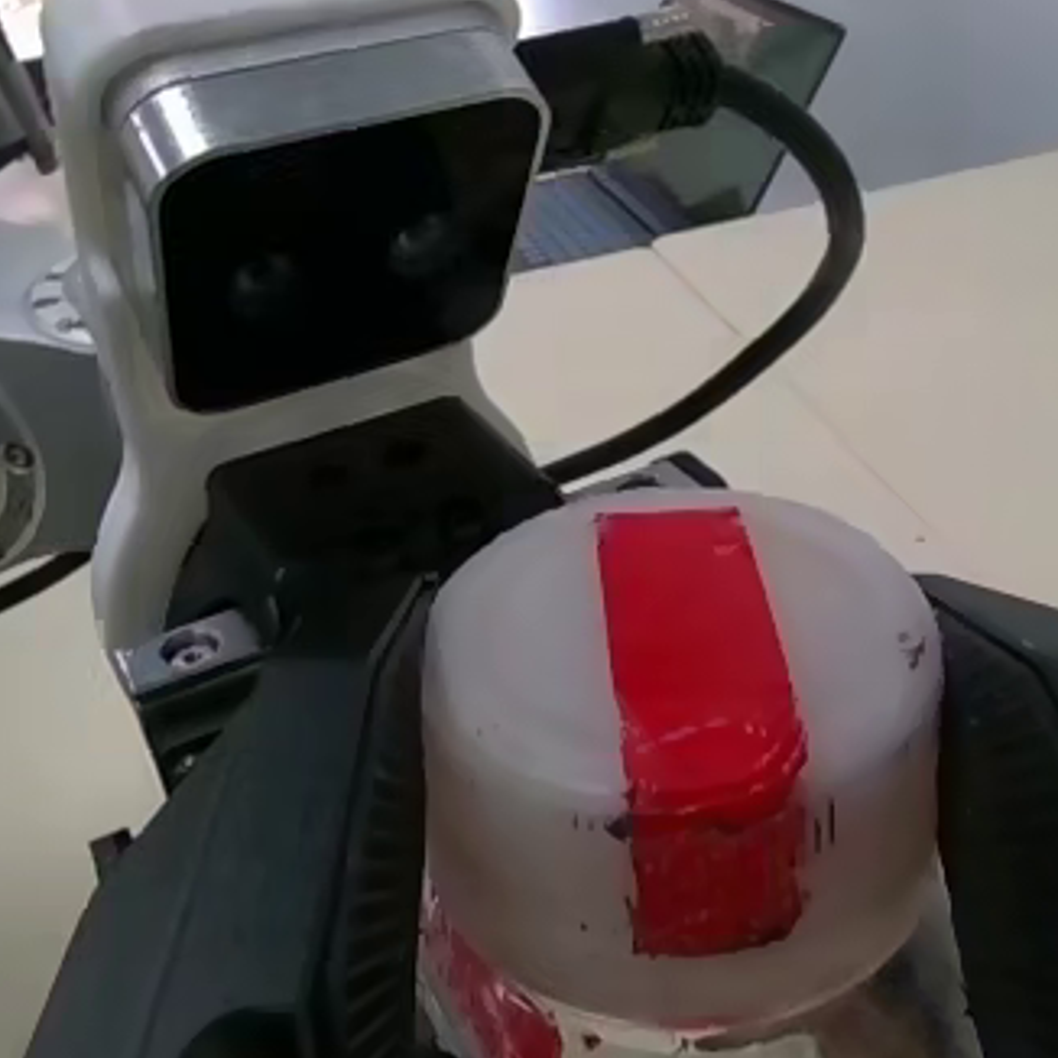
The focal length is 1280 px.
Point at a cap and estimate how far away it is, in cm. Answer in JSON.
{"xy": [686, 692], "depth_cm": 8.2}
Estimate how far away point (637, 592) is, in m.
0.091
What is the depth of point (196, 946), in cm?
6.1
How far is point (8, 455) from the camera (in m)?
0.218
